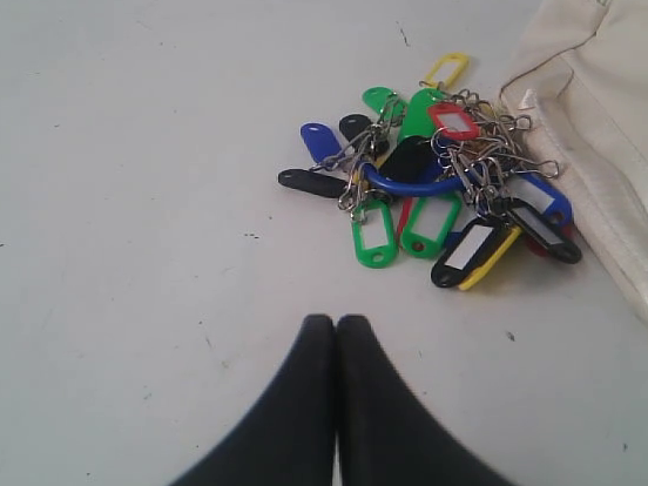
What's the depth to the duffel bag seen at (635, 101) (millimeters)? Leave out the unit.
285
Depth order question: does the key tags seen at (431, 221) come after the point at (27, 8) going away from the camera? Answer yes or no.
No.
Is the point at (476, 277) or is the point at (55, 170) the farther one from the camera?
point at (55, 170)
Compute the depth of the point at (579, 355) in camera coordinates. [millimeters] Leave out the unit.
255
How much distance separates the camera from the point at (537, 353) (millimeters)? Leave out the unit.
257
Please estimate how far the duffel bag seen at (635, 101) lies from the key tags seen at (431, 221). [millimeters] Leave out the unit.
116
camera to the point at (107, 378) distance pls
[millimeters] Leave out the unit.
276
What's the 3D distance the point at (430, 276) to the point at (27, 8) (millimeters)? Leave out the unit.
538
